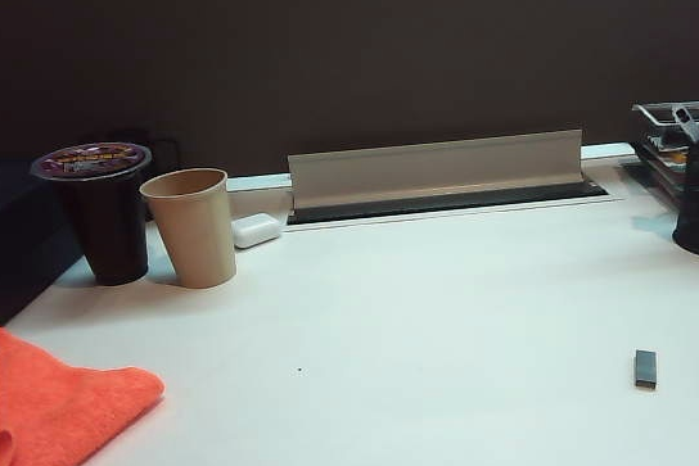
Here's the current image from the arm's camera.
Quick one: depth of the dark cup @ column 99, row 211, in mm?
Roughly 505 mm
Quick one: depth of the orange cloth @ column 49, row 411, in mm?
Roughly 378 mm
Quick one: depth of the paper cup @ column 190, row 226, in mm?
Roughly 503 mm
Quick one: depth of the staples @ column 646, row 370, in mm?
Roughly 383 mm
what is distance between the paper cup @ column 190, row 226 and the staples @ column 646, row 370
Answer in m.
Roughly 0.378 m
